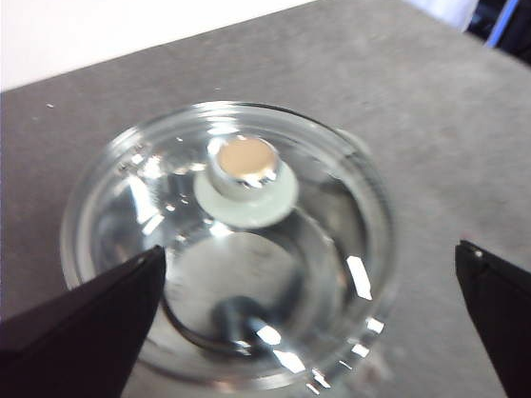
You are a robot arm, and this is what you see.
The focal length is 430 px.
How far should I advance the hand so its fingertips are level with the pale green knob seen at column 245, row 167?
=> Close to 16 cm.
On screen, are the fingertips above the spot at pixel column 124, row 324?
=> Yes.
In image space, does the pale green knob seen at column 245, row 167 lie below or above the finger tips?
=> The pale green knob seen at column 245, row 167 appears above the finger tips in the picture.
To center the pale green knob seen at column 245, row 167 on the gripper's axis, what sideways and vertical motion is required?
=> Move the gripper 4 cm to the left and 3 cm down.
